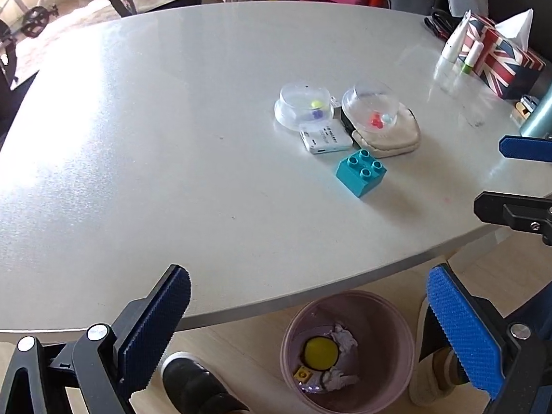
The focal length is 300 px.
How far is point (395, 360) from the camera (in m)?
0.435
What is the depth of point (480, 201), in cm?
14.5
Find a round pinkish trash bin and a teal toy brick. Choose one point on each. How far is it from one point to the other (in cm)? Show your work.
Round pinkish trash bin: pixel (373, 321), depth: about 50.7 cm
Teal toy brick: pixel (360, 171), depth: about 25.1 cm
Difference in the image plane: about 27.5 cm
Depth difference = 50.7 - 25.1 = 25.6 cm
Total distance = sqrt(difference in the image plane^2 + depth difference^2) = sqrt(27.5^2 + 25.6^2) = 37.6 cm
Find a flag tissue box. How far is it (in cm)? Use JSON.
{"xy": [507, 67], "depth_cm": 40.6}
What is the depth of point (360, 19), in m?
0.516
